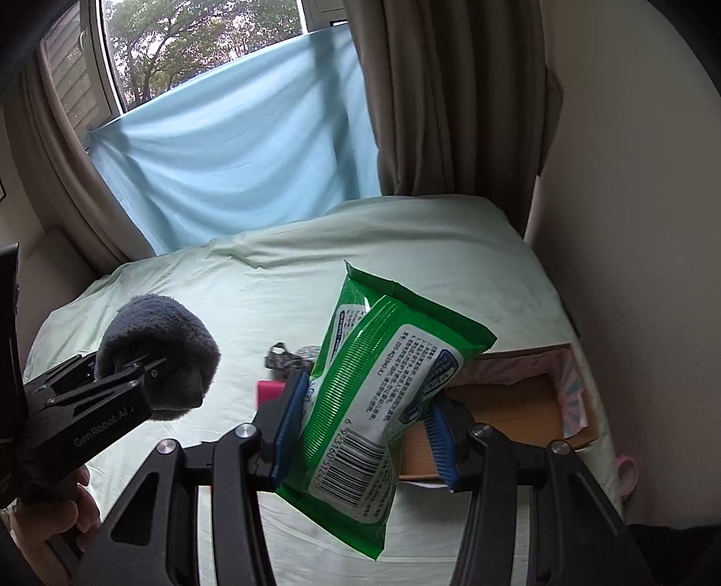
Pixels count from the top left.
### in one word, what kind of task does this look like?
packing

### What distance is pixel x=522, y=399 from the camera at? Reply in plain English.
About 0.399 m from the camera.

### In this image, which is closer: pixel x=362, y=232 or the glossy green wipes pack seen at x=378, y=397? Reply in plain English.
Looks like the glossy green wipes pack seen at x=378, y=397.

### Depth check: which is nearer the camera, pixel x=264, y=417 or pixel x=545, y=166? Reply in plain English.
pixel x=264, y=417

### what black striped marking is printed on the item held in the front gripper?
a barcode

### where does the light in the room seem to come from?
the window at the back

